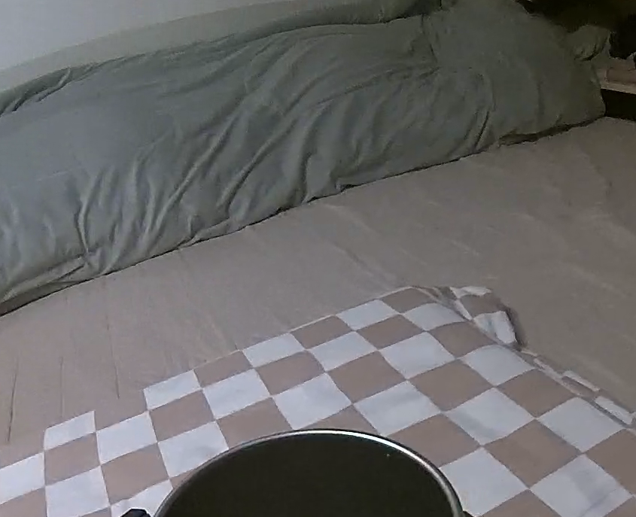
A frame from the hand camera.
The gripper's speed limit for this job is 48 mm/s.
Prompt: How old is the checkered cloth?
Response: The photo can't show how old the cloth is.

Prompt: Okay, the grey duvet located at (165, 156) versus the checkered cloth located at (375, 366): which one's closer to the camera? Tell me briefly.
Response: Looks like the checkered cloth.

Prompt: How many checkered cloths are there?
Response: There is one checkered cloth.

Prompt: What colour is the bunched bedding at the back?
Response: It is a greyish green.

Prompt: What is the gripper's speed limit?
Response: 48 mm/s.

